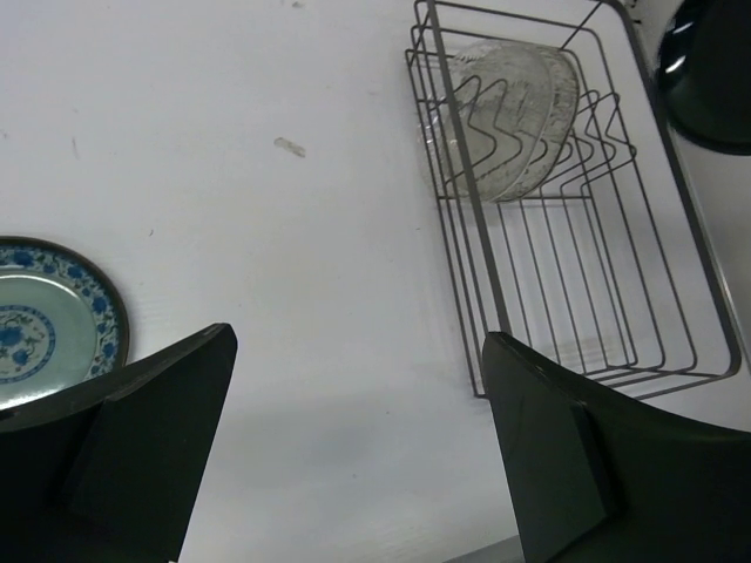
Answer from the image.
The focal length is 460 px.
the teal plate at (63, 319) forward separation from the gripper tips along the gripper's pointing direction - 0.105 meters
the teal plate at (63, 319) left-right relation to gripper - Left
